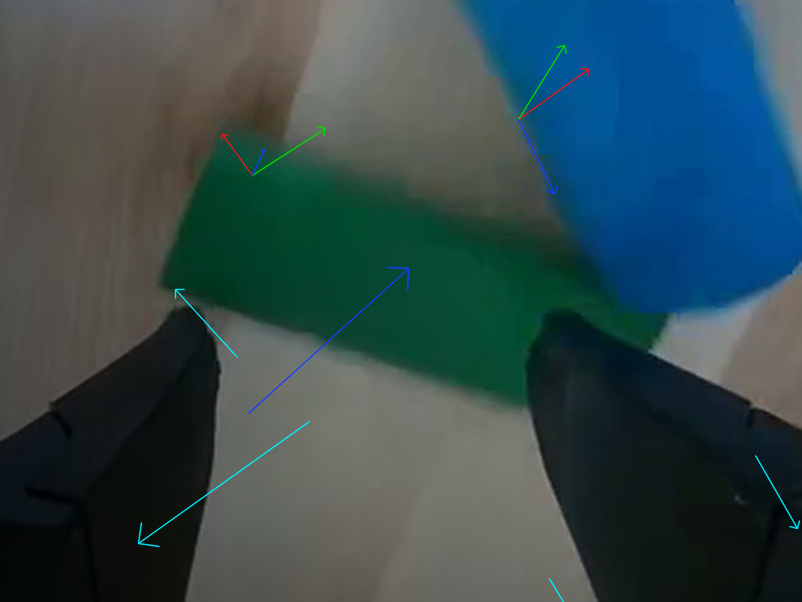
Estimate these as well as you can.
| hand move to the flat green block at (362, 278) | 0.0 inches to the left; 0.2 inches up; 0.5 inches forward |
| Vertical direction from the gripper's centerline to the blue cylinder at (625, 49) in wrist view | Up |
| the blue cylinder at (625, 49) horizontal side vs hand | Right |
